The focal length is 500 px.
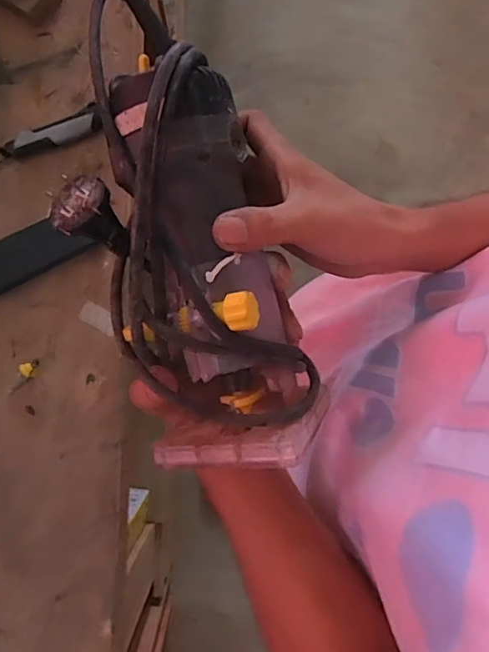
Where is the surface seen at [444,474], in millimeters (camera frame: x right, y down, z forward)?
(96, 70, 261)

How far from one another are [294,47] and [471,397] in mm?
1501

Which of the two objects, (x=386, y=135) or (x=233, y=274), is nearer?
(x=233, y=274)

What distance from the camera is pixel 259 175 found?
0.318 meters

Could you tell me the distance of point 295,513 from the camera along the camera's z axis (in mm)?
393

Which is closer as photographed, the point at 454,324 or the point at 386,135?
the point at 454,324

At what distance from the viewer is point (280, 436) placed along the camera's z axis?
27.1cm

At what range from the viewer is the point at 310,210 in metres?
0.275

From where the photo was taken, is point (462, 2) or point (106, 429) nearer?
point (106, 429)

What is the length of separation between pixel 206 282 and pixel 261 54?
1.447 meters

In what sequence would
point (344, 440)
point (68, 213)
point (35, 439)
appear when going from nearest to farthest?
point (68, 213) < point (344, 440) < point (35, 439)

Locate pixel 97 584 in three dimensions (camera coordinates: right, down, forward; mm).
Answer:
(-164, 277, 581)

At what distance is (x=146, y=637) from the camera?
1.141 meters

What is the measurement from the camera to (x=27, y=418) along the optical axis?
58.1 cm

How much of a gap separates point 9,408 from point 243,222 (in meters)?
0.449

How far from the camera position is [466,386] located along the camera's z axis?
28.2 centimetres

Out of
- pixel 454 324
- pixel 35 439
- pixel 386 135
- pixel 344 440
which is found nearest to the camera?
pixel 454 324

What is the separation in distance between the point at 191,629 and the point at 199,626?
0.074 ft

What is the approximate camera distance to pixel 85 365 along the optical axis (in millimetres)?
590

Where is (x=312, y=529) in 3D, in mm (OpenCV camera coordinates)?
(48, 144, 389)

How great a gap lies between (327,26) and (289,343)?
5.058 feet

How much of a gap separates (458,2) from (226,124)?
66.15 inches

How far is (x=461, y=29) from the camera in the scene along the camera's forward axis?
58.86 inches
